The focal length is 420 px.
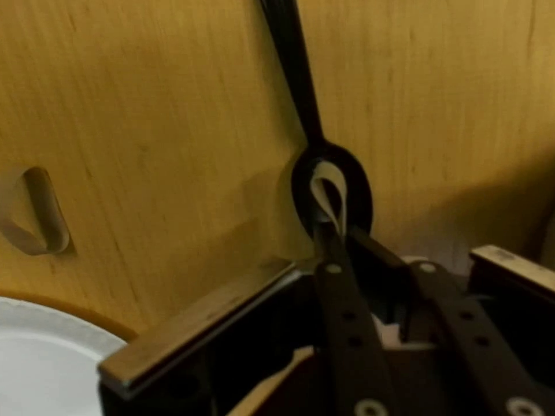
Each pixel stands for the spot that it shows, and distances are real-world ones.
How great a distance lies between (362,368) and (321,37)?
13.5cm

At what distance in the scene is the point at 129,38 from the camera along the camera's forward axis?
0.577ft

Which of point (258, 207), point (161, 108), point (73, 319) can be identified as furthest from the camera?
point (73, 319)

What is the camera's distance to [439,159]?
193 mm

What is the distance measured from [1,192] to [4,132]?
0.098 feet

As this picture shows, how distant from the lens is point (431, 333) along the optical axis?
0.102 m

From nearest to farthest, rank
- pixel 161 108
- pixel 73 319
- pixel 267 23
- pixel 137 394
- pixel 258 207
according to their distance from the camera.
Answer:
pixel 137 394, pixel 267 23, pixel 161 108, pixel 258 207, pixel 73 319

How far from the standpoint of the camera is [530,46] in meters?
0.169

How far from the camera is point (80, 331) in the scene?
250 mm

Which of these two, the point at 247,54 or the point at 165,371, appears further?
the point at 247,54

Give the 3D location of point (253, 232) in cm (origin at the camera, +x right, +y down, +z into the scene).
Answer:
(-1.2, 1.3, 21.8)

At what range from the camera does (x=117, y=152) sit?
0.201 m

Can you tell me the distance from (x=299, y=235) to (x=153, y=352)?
133mm

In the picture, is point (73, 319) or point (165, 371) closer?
point (165, 371)

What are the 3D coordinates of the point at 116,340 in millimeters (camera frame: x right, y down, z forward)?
(-94, 77, 246)

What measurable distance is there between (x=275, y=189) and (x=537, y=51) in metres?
0.122

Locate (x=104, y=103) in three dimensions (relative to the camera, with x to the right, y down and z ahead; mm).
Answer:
(-78, -47, 190)

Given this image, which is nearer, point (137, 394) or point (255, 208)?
point (137, 394)

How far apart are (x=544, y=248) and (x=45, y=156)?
237 mm

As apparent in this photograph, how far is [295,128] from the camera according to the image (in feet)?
0.623

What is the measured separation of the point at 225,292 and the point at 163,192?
0.356ft

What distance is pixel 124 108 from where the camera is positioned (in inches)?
7.50

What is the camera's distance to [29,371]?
10.98 inches
